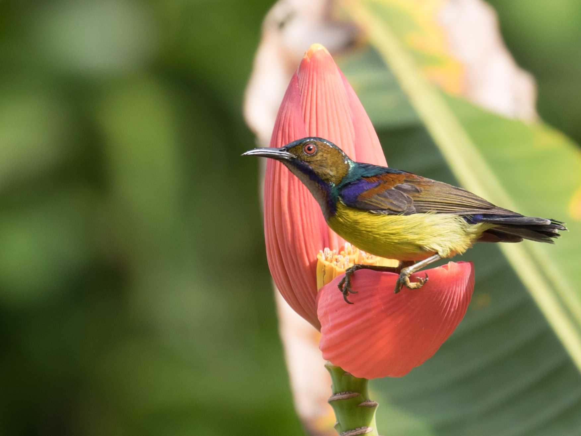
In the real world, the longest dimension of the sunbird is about 119 millimeters.
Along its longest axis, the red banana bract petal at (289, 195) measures 97 millimeters.
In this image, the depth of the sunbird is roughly 427 millimeters.
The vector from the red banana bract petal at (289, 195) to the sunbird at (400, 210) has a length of 44 millimeters.
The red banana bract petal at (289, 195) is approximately 46 millimeters in width.
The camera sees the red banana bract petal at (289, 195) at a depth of 436 millimeters.
